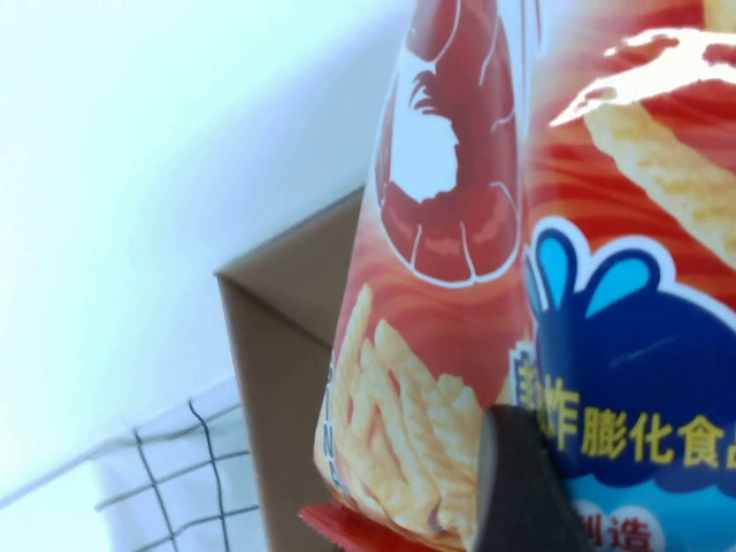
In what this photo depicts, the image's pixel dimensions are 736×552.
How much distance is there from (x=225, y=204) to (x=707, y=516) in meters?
0.354

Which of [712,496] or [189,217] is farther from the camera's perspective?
[189,217]

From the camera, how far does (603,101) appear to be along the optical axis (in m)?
0.105

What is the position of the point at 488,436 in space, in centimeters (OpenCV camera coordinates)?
(1.8, 2.3, 10.4)

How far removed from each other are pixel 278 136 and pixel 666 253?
1.032 feet

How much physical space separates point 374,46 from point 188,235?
0.531 ft

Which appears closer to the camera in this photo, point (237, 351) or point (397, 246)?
point (397, 246)

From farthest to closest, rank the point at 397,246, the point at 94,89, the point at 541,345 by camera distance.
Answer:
1. the point at 94,89
2. the point at 397,246
3. the point at 541,345

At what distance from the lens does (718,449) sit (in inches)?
3.89

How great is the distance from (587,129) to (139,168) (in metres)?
0.319

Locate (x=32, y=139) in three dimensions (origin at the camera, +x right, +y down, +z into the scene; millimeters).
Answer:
(-166, -73, 351)

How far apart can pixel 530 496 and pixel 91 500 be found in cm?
54.2

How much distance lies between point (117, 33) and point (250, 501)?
1.091ft

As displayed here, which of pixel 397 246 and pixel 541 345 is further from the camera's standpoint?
pixel 397 246

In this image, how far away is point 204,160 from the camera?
1.276 ft

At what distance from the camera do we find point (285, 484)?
342 millimetres

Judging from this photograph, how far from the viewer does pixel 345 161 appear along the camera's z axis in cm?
41.6

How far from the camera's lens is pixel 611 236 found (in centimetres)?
10.2

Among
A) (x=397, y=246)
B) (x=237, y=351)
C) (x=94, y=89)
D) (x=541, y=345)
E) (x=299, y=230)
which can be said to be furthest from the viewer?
(x=299, y=230)

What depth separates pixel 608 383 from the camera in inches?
4.06

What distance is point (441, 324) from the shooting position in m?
0.139

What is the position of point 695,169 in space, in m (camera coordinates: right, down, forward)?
(0.047, -0.016, 0.099)

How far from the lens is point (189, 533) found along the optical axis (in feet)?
1.679
